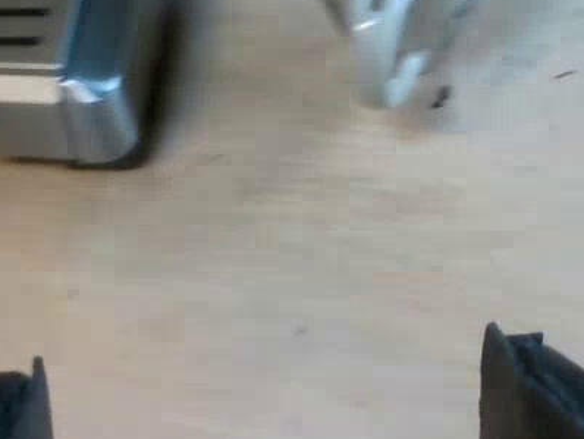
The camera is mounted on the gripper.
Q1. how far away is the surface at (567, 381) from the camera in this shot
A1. Roughly 10.0 centimeters from the viewpoint.

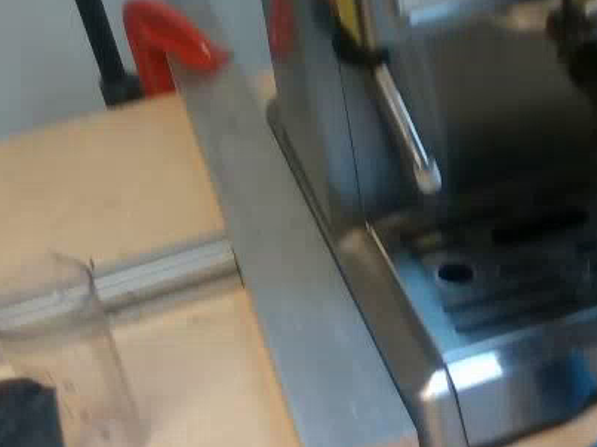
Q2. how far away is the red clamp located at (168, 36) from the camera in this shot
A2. Roughly 71.4 centimeters from the viewpoint.

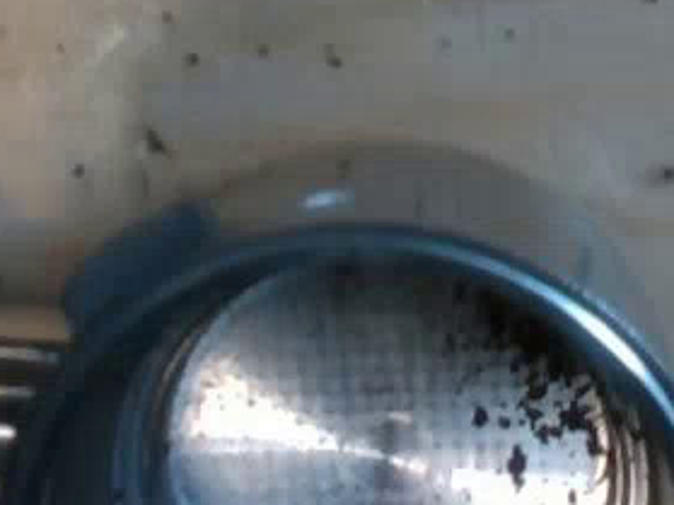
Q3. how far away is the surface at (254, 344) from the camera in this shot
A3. Roughly 13.0 centimeters from the viewpoint.

